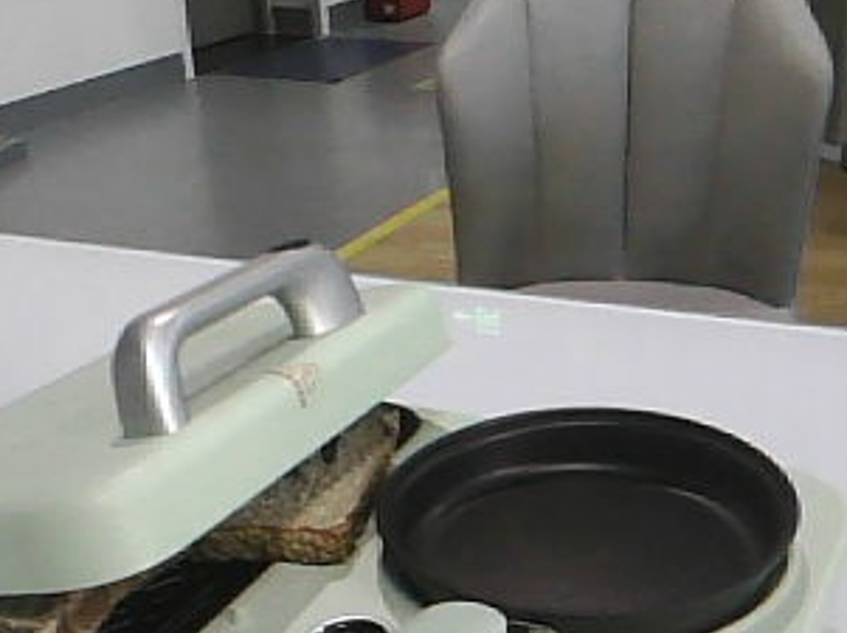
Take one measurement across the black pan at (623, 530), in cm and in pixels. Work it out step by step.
Physical span ≈ 15.8 cm
Edges: (378, 528), (794, 528)
Apparent span = 794 − 378 = 416 px
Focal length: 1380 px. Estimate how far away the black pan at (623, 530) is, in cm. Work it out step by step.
Distance = focal length × physical span ÷ apparent span = 1380 × 15.8 ÷ 416 = 52.4 cm
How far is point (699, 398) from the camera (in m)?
0.813
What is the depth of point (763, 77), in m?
1.679
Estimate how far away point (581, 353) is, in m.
0.881
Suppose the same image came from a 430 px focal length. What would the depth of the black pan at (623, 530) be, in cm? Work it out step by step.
Distance = focal length × physical span ÷ apparent span = 430 × 15.8 ÷ 416 = 16.3 cm
